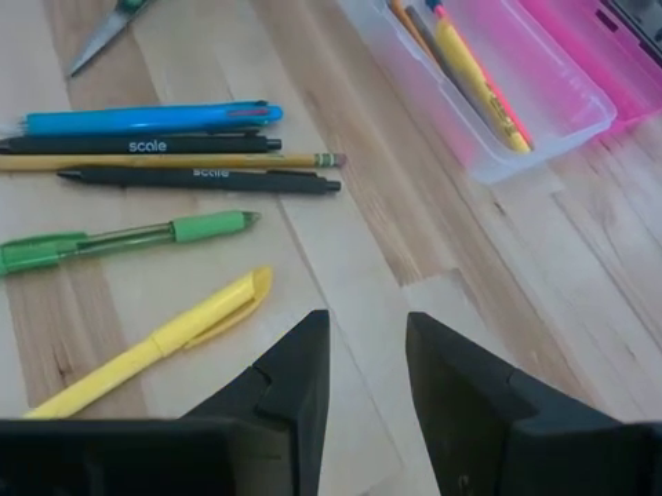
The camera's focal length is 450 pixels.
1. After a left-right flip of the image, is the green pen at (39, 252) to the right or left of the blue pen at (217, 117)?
right
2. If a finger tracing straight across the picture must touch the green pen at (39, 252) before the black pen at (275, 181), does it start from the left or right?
left
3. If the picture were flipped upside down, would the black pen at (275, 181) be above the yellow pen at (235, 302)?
no
